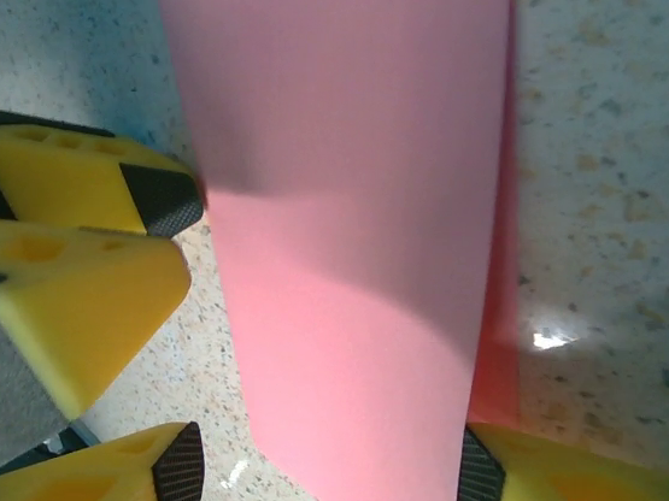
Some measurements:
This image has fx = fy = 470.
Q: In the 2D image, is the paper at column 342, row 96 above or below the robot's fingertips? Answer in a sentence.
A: In the 2D image, the paper at column 342, row 96 is above the robot's fingertips.
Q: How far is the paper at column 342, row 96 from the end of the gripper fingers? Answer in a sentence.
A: The gap from the gripper tips to the paper at column 342, row 96 is around 2.8 inches.
